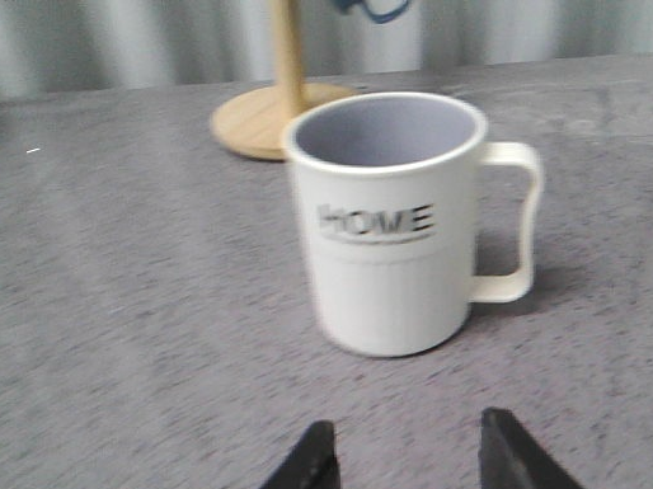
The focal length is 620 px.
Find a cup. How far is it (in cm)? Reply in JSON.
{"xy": [386, 254], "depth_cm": 25.6}
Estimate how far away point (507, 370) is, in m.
0.284
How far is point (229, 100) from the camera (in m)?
0.577
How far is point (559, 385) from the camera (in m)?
0.275
